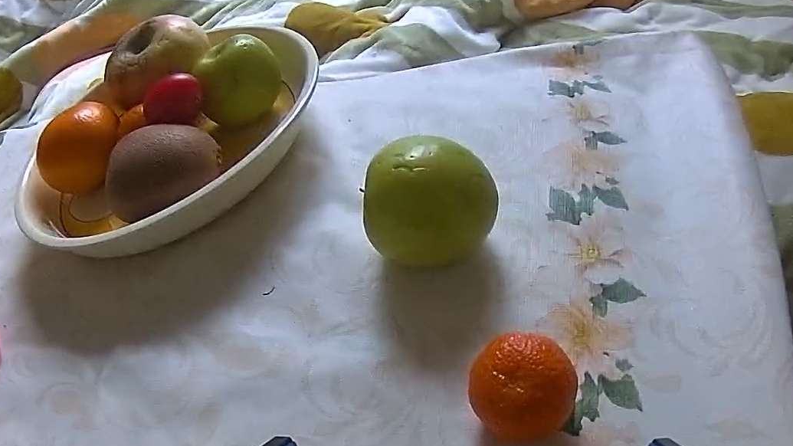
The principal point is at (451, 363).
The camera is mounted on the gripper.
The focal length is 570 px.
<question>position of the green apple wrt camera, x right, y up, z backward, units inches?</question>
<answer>-0.5, 1.6, -8.3</answer>
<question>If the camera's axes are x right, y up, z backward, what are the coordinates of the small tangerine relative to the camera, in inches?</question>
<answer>0.7, -1.0, -7.0</answer>
